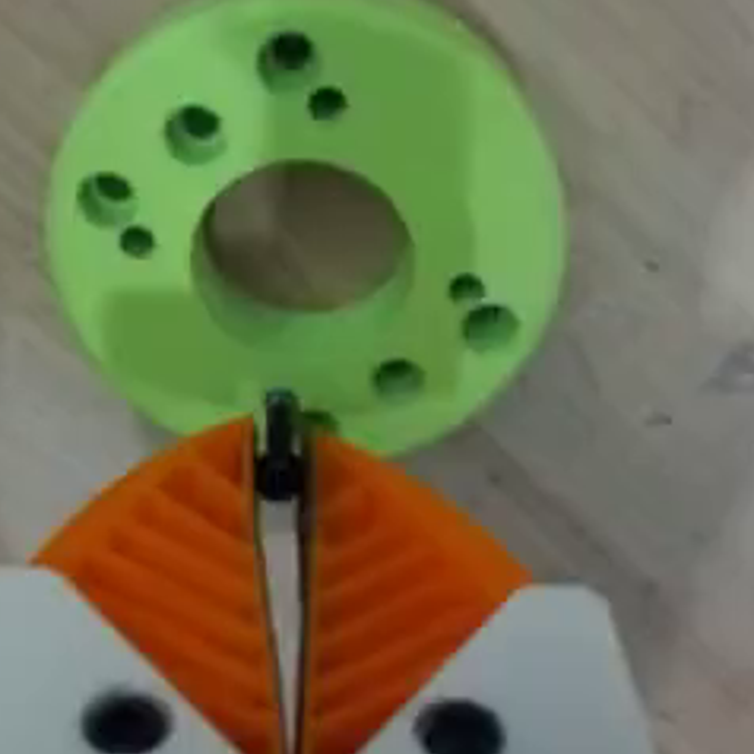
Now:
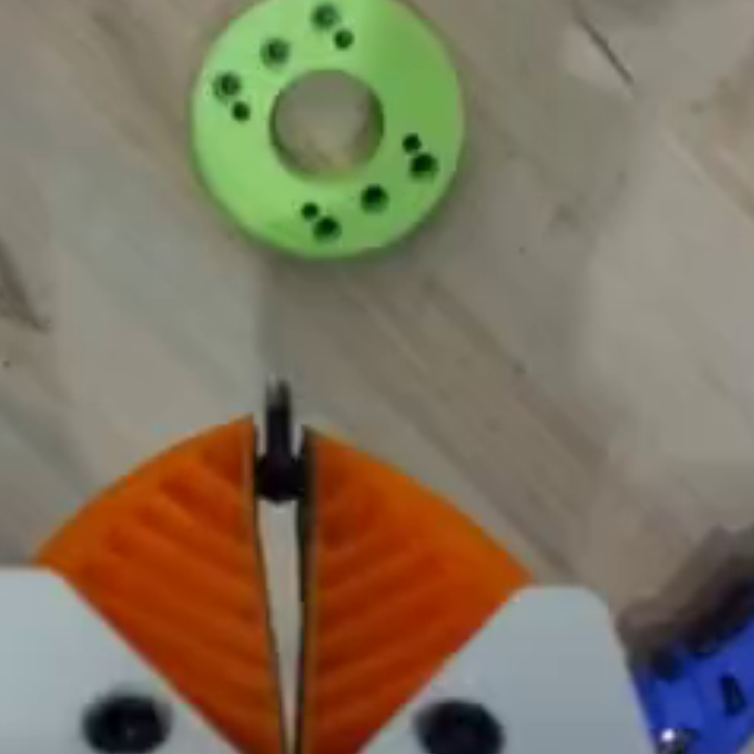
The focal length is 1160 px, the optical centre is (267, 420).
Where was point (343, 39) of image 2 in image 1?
[326, 103]
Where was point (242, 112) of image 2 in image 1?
[139, 241]
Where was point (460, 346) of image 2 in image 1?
[550, 555]
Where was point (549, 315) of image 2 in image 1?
[704, 509]
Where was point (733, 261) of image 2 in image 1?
out of view
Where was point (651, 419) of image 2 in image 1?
out of view
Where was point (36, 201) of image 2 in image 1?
out of view
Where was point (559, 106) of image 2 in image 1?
[747, 181]
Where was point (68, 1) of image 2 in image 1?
out of view
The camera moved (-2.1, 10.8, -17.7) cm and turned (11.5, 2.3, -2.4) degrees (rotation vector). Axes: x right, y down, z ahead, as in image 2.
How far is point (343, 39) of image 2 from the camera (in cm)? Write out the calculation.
Same point in image 1: (326, 103)
Lens distortion: small
Without the rotation = (326, 103) rotated by (-11.5, -2.3, 2.4) degrees = (286, 345)
Parallax in y = 345 - 39 = 306 px
Pixels from centre = 345 - 420 = -75 px
Depth = (focal length * move down - pixels from centre * move ahead) / parallax = (1160 * 10.8 - (-75) * (-17.7)) / 306 = (12528 - 1327.5) / 306 = 11200.5 / 306 = 36.6 cm
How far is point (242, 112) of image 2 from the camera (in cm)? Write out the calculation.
Same point in image 1: (139, 241)
Lens distortion: small
Without the rotation = (139, 241) rotated by (-11.5, -2.3, 2.4) degrees = (96, 469)
Parallax in y = 469 - 112 = 357 px
Pixels from centre = 469 - 420 = 49 px
Depth = (focal length * move down - pixels from centre * move ahead) / parallax = (1160 * 10.8 - 49 * (-17.7)) / 357 = (12528 - (-867.3)) / 357 = 13395.3 / 357 = 37.5 cm
